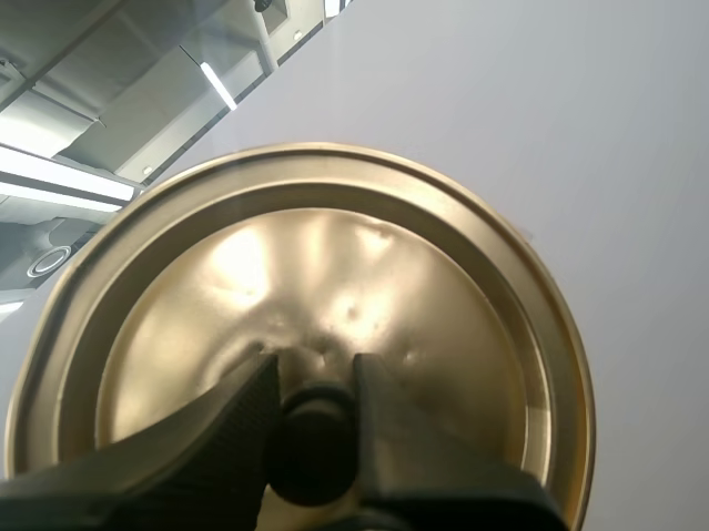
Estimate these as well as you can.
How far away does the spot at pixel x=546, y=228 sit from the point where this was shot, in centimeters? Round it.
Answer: Close to 35cm.
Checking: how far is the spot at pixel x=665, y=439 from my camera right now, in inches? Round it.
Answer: Roughly 12in.
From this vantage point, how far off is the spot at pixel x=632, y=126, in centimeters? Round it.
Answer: Estimated at 36cm.
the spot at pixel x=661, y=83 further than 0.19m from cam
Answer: Yes.
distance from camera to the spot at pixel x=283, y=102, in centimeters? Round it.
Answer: It's roughly 39cm from the lens.
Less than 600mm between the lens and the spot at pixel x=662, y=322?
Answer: Yes.
